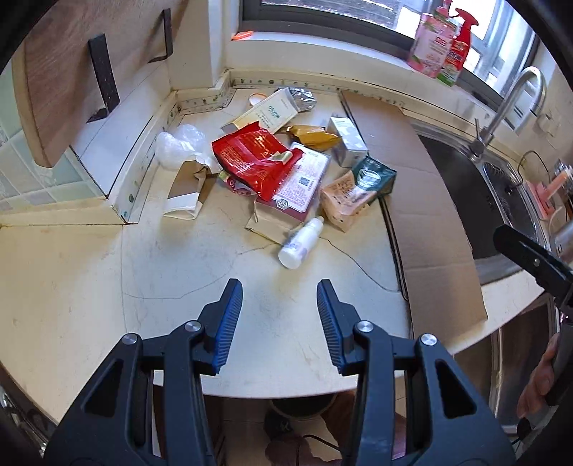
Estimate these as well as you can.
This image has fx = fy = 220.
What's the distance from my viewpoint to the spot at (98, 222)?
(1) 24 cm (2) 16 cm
(1) 24 cm
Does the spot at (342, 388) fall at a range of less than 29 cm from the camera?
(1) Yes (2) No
(1) Yes
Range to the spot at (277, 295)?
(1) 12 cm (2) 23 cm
(2) 23 cm
